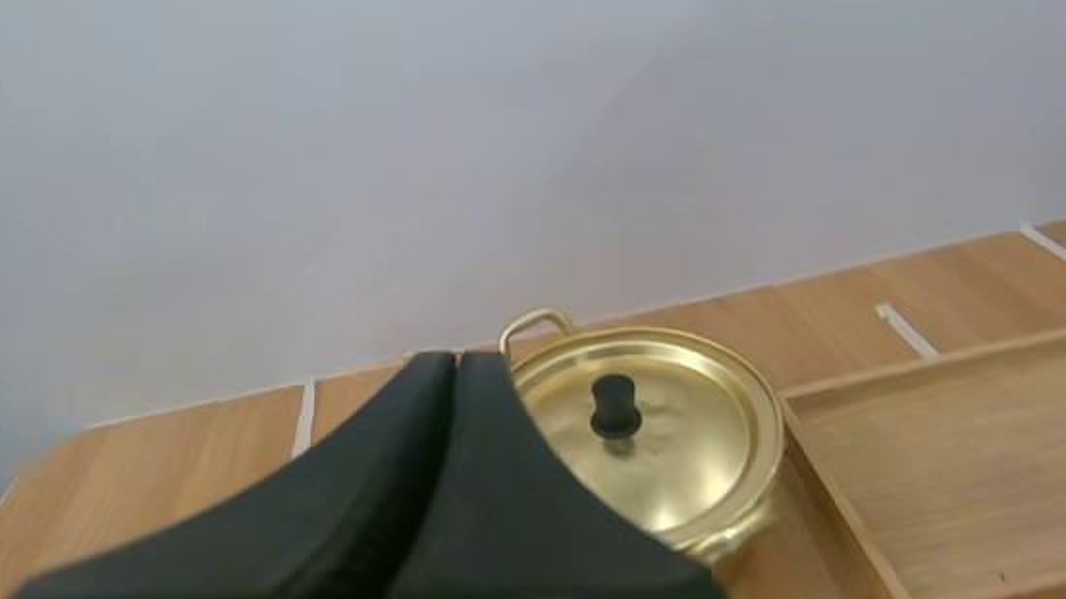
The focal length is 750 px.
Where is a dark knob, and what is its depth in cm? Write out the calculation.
Pixel: (613, 420)
Opposite edges: (615, 374), (615, 438)
Size in pixels = 438 - 374 = 64 px
Actual size ≈ 3.3 cm
Depth = focal length · actual size / size in pixels = 750 · 3.3 / 64 = 38.7 cm
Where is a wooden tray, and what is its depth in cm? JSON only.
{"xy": [974, 474], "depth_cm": 41.3}
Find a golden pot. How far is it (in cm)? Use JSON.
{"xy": [656, 416], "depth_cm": 40.2}
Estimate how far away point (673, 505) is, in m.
0.35
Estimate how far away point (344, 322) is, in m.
0.58
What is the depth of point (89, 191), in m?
0.51
